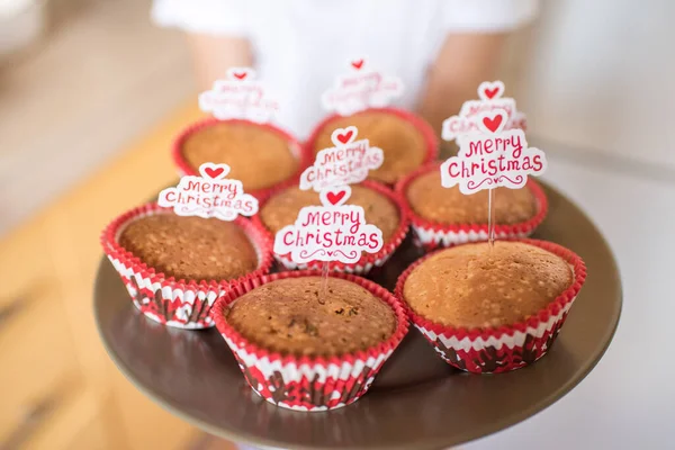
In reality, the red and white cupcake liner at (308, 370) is 2.2 in wide.
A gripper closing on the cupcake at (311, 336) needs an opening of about 2.7 in.
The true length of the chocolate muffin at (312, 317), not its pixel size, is 2.6 in.
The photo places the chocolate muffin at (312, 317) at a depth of 15.4 in.
